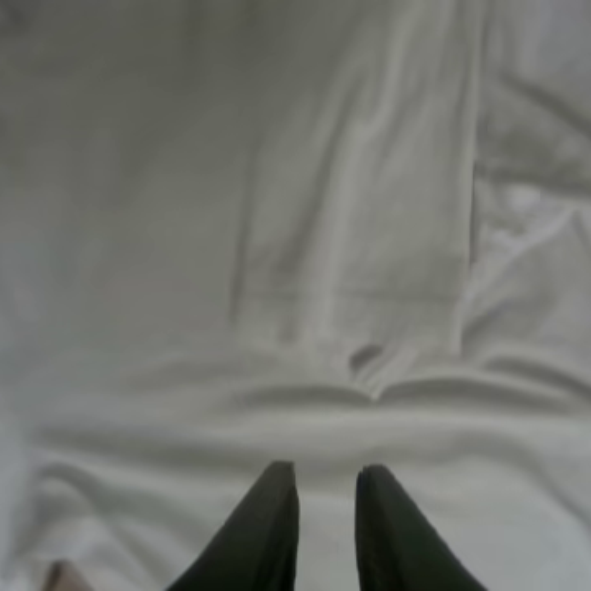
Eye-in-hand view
Q1. what's the side-to-side gap from the fingers to the white cloth seen at (x=339, y=235)
Answer in inches. Tell me briefly.
A1. 0.2 inches right, more or less.

Q2. How much farther forward along the gripper's pointing direction is the white cloth seen at (x=339, y=235) than the fingertips? Answer in inches. Tell me briefly.
A2. 4.9 inches ahead.

